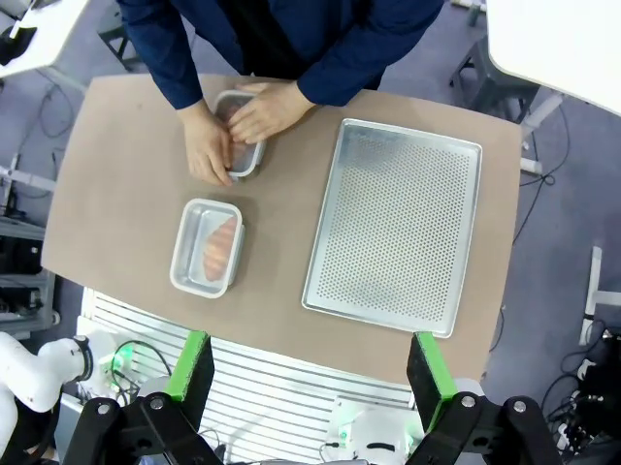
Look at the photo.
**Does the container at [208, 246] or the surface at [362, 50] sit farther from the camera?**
the container at [208, 246]

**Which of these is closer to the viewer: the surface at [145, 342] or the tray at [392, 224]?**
the tray at [392, 224]

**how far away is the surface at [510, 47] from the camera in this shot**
about 68.8 cm

